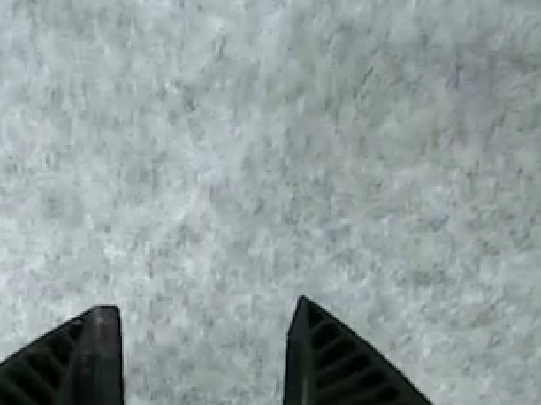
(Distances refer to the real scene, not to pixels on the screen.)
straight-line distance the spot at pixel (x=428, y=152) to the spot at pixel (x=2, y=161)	91 millimetres
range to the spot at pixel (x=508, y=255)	192 millimetres
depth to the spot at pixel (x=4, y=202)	168 millimetres
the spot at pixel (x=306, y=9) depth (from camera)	164 millimetres
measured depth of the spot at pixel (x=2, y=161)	165 millimetres
